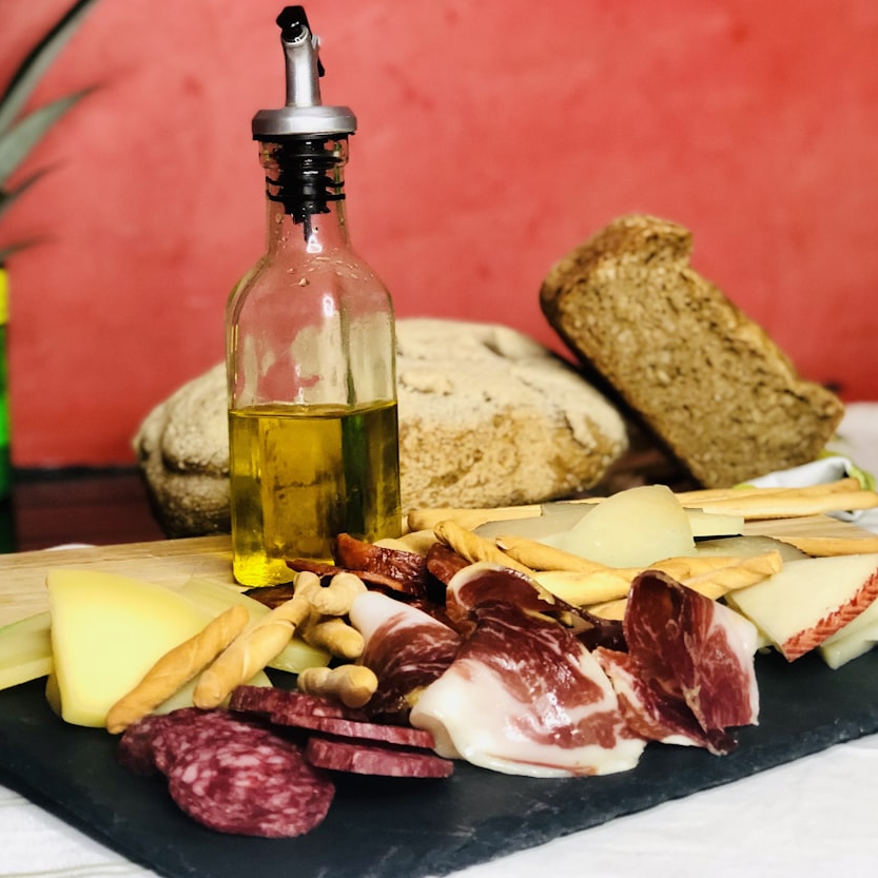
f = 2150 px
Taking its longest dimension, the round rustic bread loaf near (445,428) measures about 7.8 inches.
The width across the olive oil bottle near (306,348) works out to 2.1 inches.
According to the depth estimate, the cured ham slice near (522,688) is 22.8 inches from the camera.
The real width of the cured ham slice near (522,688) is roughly 2.5 inches.
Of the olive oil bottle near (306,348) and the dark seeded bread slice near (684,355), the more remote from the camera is the dark seeded bread slice.
